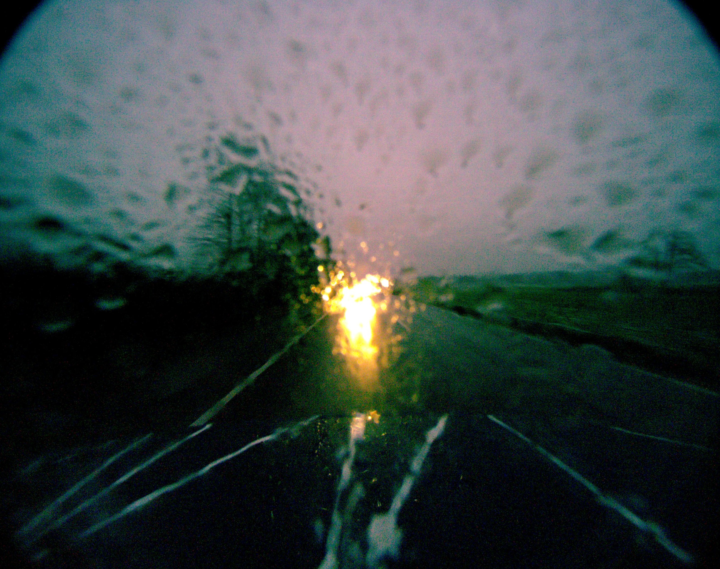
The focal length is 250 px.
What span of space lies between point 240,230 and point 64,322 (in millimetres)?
19317

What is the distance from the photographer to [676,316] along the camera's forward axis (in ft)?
61.9

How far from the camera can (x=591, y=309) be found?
2357cm

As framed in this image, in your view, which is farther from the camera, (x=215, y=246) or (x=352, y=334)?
(x=215, y=246)

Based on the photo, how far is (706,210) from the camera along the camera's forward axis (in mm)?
1352

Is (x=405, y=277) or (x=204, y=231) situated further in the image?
(x=204, y=231)

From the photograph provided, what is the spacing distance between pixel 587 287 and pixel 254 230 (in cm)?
9760

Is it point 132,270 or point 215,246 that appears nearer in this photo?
point 132,270

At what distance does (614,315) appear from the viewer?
19390mm

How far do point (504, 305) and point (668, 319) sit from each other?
12.2 meters

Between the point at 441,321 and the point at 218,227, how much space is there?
67.7 feet

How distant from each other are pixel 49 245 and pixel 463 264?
1081cm

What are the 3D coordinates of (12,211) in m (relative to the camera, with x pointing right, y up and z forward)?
(-8.69, 1.88, 6.30)

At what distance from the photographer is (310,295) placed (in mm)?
34961

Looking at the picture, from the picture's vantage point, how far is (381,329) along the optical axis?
30.2ft

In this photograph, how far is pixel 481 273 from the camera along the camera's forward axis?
2.34 m

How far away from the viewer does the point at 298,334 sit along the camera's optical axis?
8.90m

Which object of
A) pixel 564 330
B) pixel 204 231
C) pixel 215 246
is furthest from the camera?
pixel 215 246

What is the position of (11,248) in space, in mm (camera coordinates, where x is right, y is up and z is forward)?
(-7246, 809, 5238)

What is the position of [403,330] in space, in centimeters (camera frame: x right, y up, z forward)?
(149, -154, 895)

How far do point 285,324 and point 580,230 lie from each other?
1186 centimetres

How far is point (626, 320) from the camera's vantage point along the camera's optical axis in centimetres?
1682

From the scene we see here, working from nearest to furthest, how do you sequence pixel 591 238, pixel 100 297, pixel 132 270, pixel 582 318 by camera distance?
pixel 591 238 < pixel 100 297 < pixel 132 270 < pixel 582 318
